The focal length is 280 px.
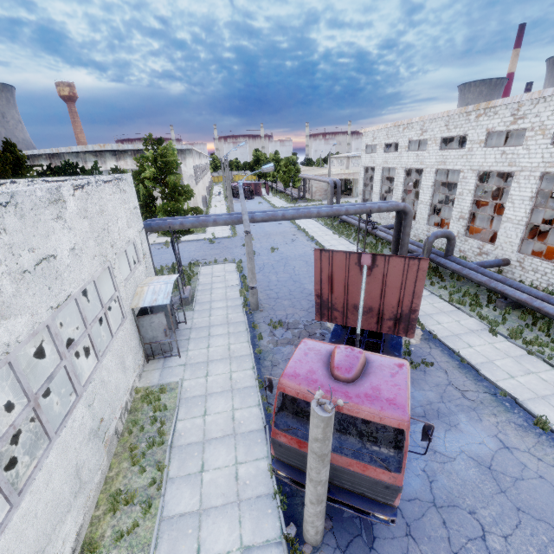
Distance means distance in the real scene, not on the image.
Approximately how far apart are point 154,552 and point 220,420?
144 inches

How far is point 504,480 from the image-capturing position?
7602 millimetres

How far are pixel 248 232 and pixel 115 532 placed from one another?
12.6 metres

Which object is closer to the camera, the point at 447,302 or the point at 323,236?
the point at 447,302

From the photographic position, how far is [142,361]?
12289mm

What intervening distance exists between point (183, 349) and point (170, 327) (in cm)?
203

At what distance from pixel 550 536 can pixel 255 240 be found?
28.2m

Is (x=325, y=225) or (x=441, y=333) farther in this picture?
(x=325, y=225)

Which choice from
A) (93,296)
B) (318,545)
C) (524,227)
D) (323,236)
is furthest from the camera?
(323,236)

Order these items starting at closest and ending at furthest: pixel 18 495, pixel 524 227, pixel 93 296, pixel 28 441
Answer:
pixel 18 495 → pixel 28 441 → pixel 93 296 → pixel 524 227

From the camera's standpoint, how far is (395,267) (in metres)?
7.62

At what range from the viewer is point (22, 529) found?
511 cm

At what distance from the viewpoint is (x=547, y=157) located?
16.4m

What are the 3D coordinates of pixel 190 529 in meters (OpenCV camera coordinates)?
(-2.17, 6.28, 6.90)

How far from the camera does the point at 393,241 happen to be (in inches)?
797

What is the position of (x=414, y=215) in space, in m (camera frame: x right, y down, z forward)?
(16.73, -7.55, 33.78)

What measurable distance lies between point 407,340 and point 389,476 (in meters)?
8.81

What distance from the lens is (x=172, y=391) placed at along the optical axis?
36.3 feet

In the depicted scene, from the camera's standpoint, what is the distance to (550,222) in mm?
25266

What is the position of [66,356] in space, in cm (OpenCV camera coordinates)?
(-535, 201, 703)

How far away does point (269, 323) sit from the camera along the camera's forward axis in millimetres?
15016

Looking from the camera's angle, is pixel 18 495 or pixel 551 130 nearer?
pixel 18 495

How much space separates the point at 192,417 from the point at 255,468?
3017 mm
